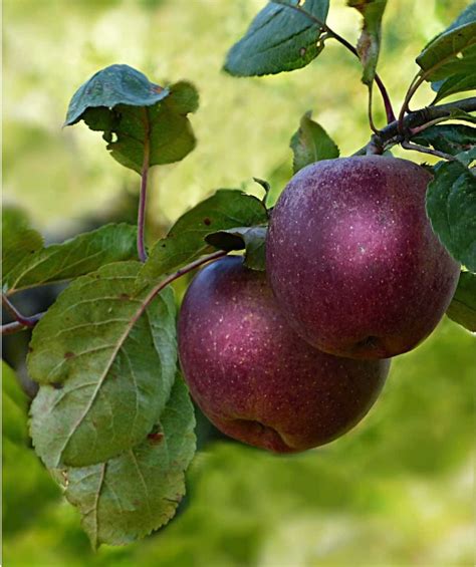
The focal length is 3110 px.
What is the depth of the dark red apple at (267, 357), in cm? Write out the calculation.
Edge pixels: (186, 290), (365, 416)
Real size: about 7.4 cm
Size in the image = sqrt((365 - 186)^2 + (416 - 290)^2) = 219 px
Depth = focal length * real size / size in the image = 3110 * 7.4 / 219 = 105.1 cm
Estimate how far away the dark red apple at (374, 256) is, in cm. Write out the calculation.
Edge pixels: (362, 155), (362, 357)
Real size: about 6.5 cm
Size in the image = 357 - 155 = 202 px
Depth = focal length * real size / size in the image = 3110 * 6.5 / 202 = 100.1 cm
